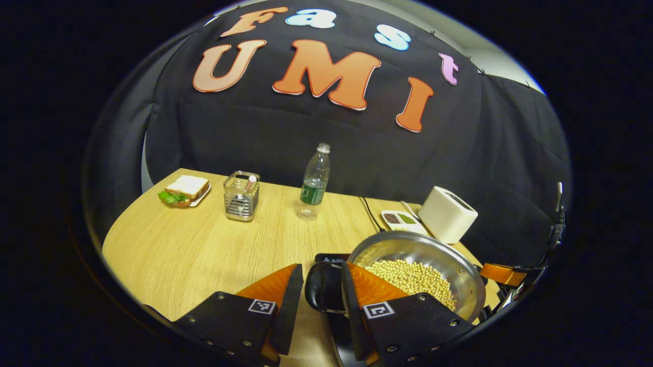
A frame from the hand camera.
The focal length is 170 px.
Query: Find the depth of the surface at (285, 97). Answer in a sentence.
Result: The camera sees the surface at (285, 97) at a depth of 51.3 cm.
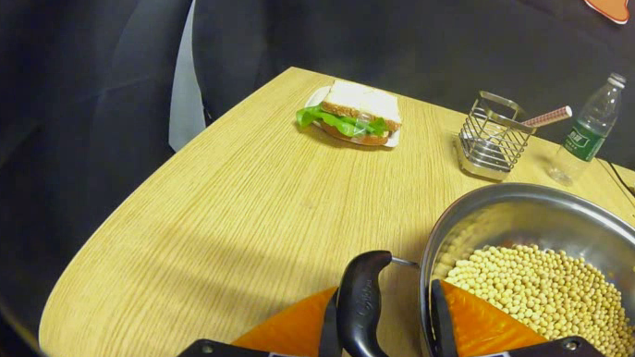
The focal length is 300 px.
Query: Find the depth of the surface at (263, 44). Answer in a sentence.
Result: The camera sees the surface at (263, 44) at a depth of 70.3 cm.
